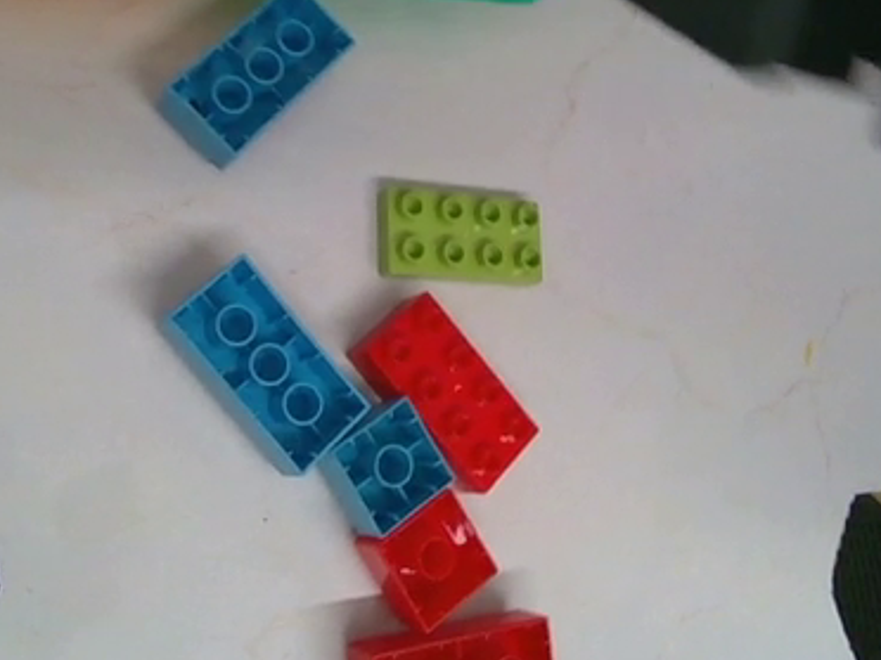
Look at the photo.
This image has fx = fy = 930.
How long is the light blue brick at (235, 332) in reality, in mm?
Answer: 63 millimeters.
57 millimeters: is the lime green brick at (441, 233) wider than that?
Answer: No.
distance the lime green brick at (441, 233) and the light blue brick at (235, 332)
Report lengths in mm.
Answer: 85 millimeters.
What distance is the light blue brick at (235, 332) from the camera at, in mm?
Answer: 293 millimeters.
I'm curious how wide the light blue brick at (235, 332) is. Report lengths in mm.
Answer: 34 millimeters.
